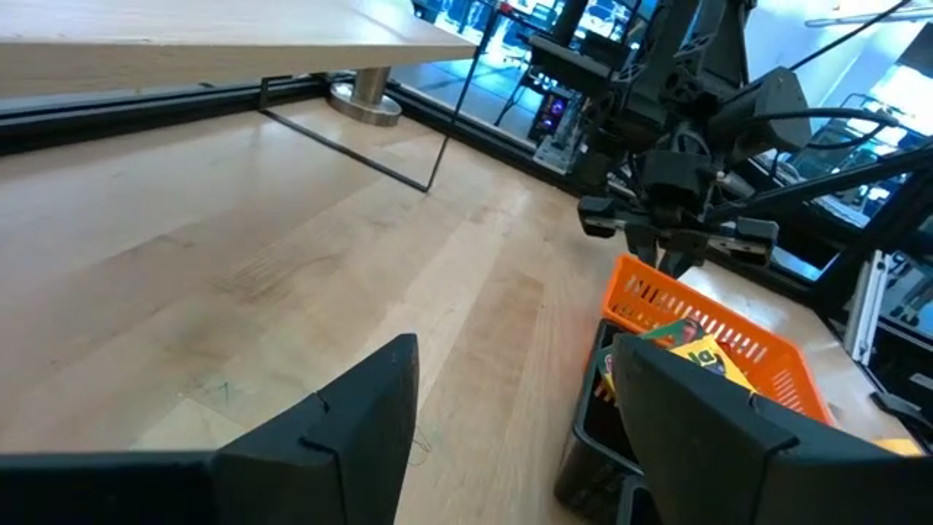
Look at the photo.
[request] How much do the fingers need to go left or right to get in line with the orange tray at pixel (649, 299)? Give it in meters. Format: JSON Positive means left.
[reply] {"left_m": -0.134}
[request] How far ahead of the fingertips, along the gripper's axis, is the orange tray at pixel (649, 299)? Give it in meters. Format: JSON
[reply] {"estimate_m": 0.254}
